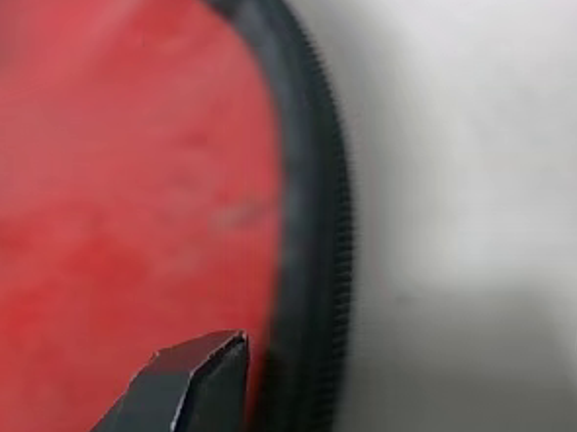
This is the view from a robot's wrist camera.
From the camera's point of view, how much farther is the surface at 323,98 than the surface at 491,405?
A) 11.4 centimetres
B) 2.4 centimetres
C) 5.2 centimetres
B)
The surface at 532,429 — depth?
A) 25.8 centimetres
B) 40.8 centimetres
C) 10.3 centimetres
D) 16.3 centimetres
C)
Answer this for the image: the surface at 513,397 closer to the camera than the surface at 221,206?
A) No
B) Yes
B)
Is the surface at 331,247 less than 8 centimetres out from the lens?
A) No
B) Yes
A)
If I'm looking through this camera, how far away is the surface at 270,272?
A) 11.7 centimetres
B) 24.2 centimetres
A)
I want to know how far the surface at 331,247 is from the surface at 491,405.
A) 6.8 centimetres
B) 14.3 centimetres
C) 3.3 centimetres
D) 29.9 centimetres
C)
